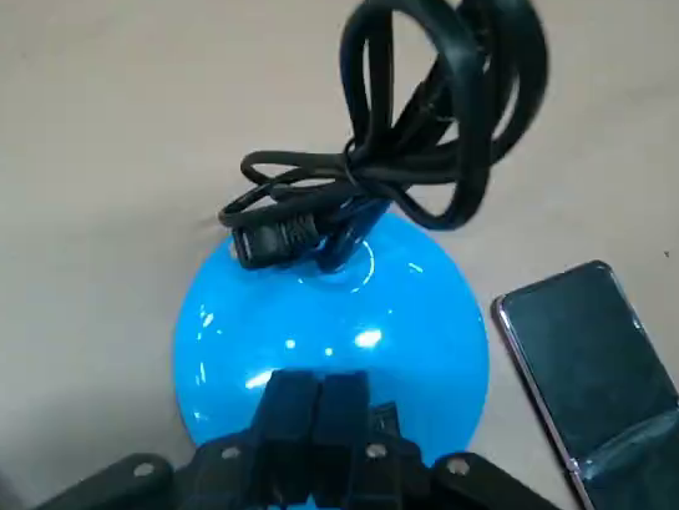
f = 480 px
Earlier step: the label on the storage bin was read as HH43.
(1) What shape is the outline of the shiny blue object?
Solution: Round
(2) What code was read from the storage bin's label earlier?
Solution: HH43
(3) What's the distance from my viewpoint to the spot at column 333, row 329?
Solution: 207 mm
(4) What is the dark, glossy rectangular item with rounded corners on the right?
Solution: It is a phone.
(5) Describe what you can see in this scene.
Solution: A glossy blue rounded object sits on a pale surface, with a bundled black cable above it. A dark, shiny phone lies to the right. Black gripper jaws reach in from the bottom edge of the view.
